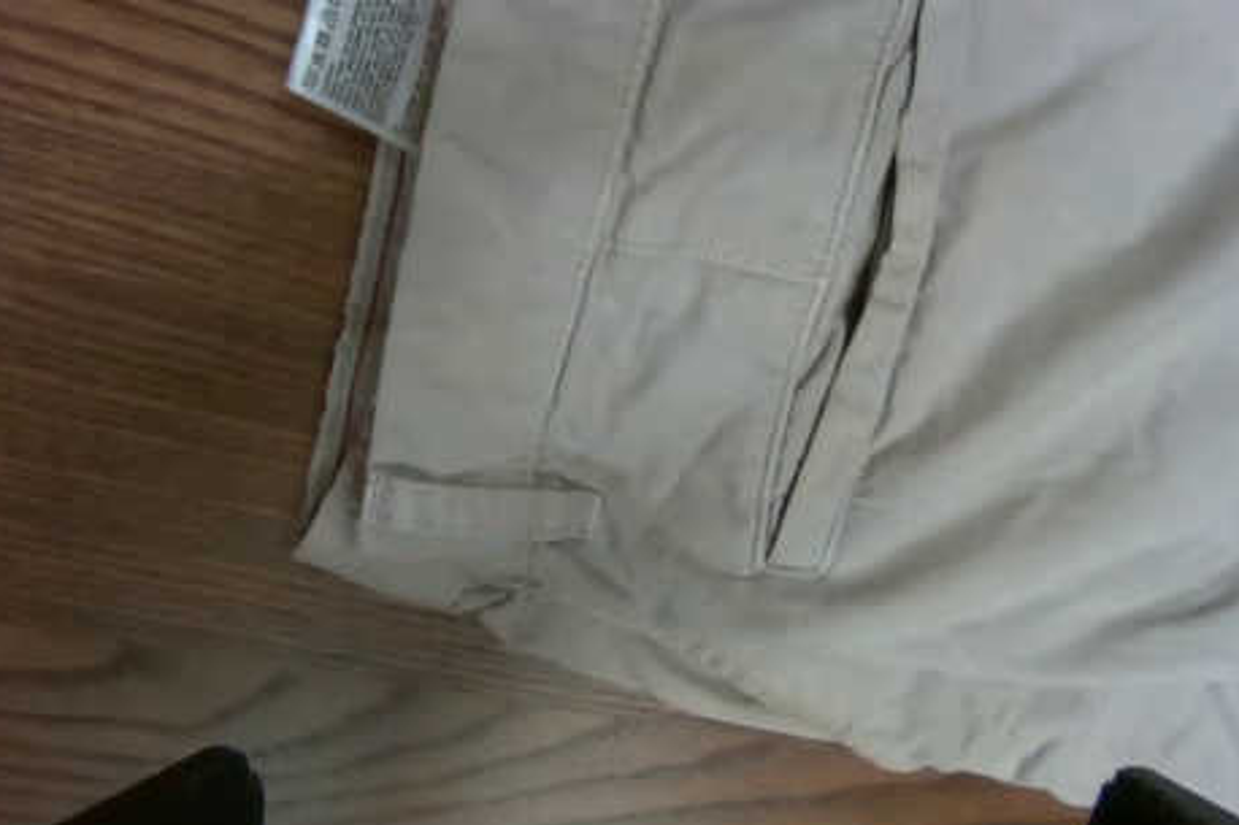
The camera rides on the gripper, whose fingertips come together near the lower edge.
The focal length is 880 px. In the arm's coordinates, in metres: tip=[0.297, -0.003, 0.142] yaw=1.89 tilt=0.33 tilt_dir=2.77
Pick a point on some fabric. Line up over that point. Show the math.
Fabric: at (988, 312)
Going straight down, the gripper lands at: (575, 534)
Error right in the image: about 0.101 m
Error up in the image: about 0.051 m
Image right, in the arm's axes = (cos(yaw), sin(yaw)) = (cos(1.89), sin(1.89)) = (-0.314, 0.949)
Image up, in the arm's axes = (-sin(yaw), cos(yaw)) = (-0.949, -0.314)
Move = error right * image right + error up * image up = 0.101 * (-0.314, 0.949) + 0.051 * (-0.949, -0.314) = (-0.080, 0.080) m
Goal = tip + move = (0.297, -0.003) + (-0.080, 0.080) = (0.217, 0.077) m
Length of the move = sqrt((-0.080)^2 + 0.080^2) = 0.113 m
Lined up before moving (within 0.02 m)? 0.113 >= 0.02, so no
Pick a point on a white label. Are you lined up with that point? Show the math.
White label: at (363, 68)
Going straight down, the gripper lands at: (575, 534)
Error right in the image: about -0.042 m
Error up in the image: about 0.101 m
Image right, in the arm's axes = (cos(yaw), sin(yaw)) = (cos(1.89), sin(1.89)) = (-0.314, 0.949)
Image up, in the arm's axes = (-sin(yaw), cos(yaw)) = (-0.949, -0.314)
Move = error right * image right + error up * image up = -0.042 * (-0.314, 0.949) + 0.101 * (-0.949, -0.314) = (-0.083, -0.072) m
Goal = tip + move = (0.297, -0.003) + (-0.083, -0.072) = (0.214, -0.075) m
Length of the move = sqrt((-0.083)^2 + (-0.072)^2) = 0.110 m
Lined up (within 0.02 m)? 0.110 >= 0.02, so no
